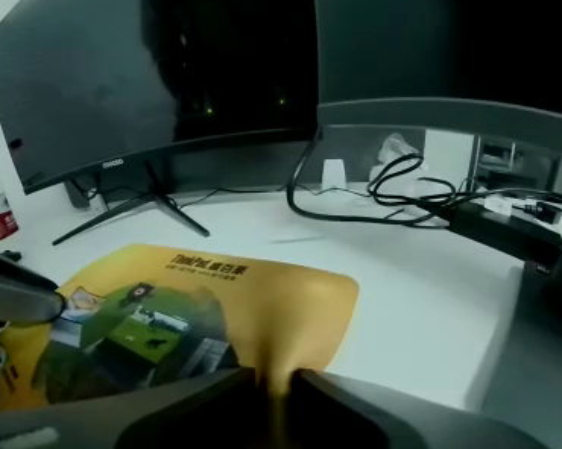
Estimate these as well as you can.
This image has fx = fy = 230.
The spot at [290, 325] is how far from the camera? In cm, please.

13.1

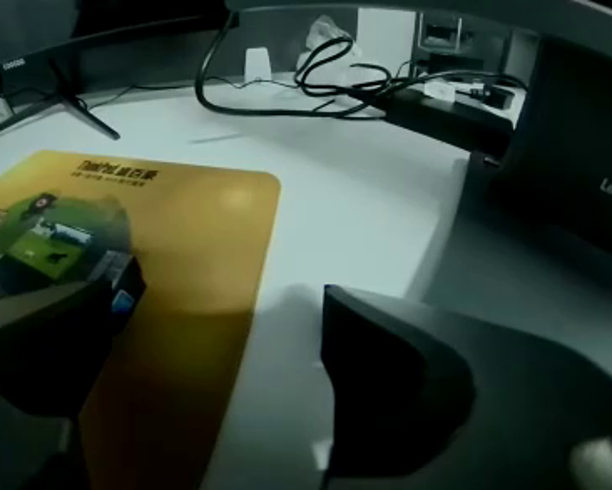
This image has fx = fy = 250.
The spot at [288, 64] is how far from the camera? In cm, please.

31.1

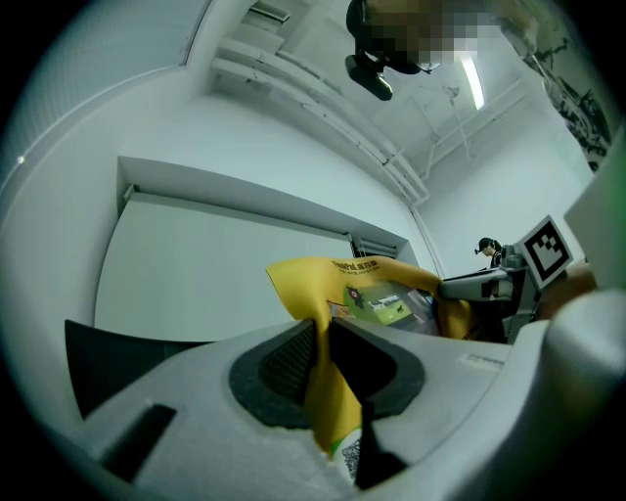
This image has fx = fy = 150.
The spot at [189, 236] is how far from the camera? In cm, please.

46.2

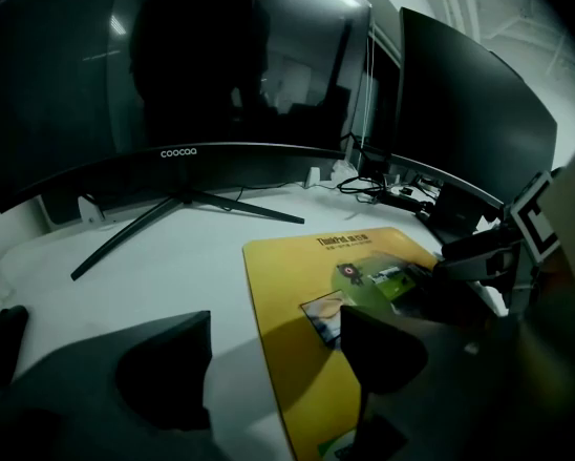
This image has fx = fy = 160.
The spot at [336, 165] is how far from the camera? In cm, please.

45.3

